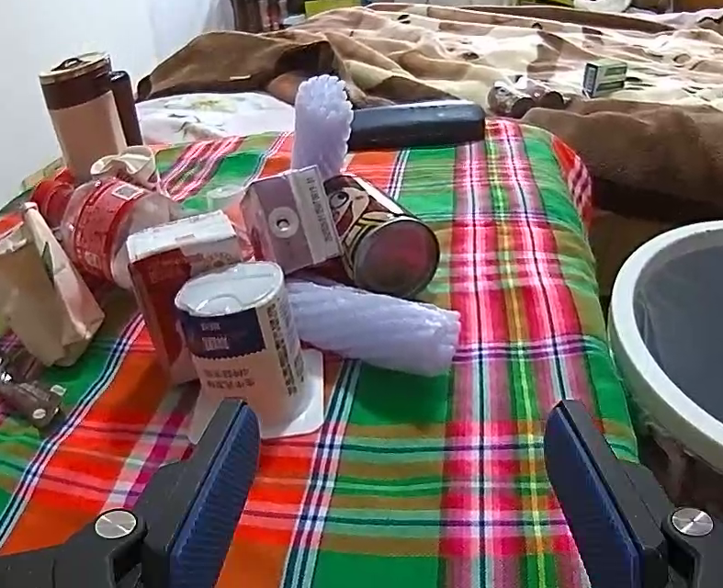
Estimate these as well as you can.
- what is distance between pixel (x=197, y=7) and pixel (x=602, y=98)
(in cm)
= 193.5
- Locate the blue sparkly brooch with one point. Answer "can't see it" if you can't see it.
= can't see it
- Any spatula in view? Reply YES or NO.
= NO
